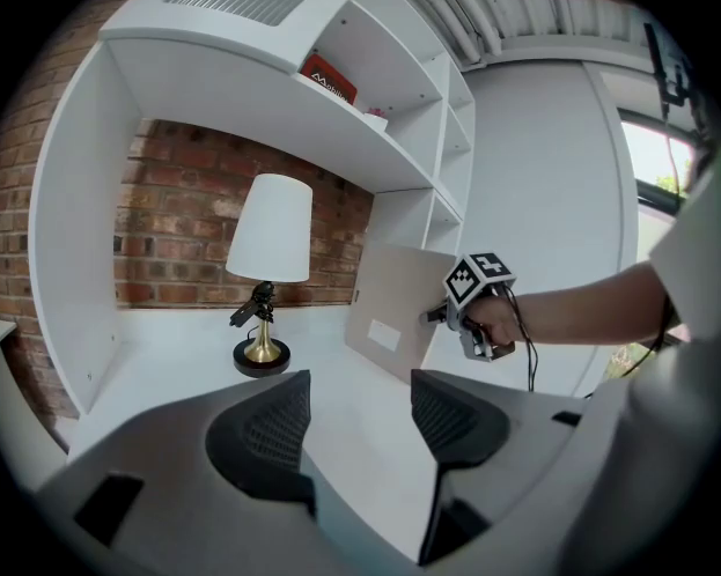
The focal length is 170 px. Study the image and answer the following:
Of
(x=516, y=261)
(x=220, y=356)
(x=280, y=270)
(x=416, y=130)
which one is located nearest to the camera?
(x=280, y=270)

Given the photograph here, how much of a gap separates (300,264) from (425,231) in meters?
0.336

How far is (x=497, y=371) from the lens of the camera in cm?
50.5

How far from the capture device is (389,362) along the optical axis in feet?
1.447

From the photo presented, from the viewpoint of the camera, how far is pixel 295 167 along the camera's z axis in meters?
0.452

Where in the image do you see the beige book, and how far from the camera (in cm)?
(391,309), 44.1 cm

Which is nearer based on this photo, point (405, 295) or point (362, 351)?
point (405, 295)

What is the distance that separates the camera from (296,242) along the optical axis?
28.3cm

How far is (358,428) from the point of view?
10.10 inches

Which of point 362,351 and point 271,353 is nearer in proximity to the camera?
point 271,353

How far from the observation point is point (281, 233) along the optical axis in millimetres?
260

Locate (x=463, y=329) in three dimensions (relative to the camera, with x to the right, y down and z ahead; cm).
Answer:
(16.7, 6.7, 25.7)

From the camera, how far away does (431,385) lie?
0.071m

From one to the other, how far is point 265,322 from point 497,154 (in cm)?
136.9

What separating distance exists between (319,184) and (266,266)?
0.410 metres

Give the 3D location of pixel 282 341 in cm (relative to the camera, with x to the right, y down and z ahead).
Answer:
(-21.8, 15.2, 46.1)

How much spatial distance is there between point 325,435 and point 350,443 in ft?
0.133

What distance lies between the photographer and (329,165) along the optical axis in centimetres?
42.8
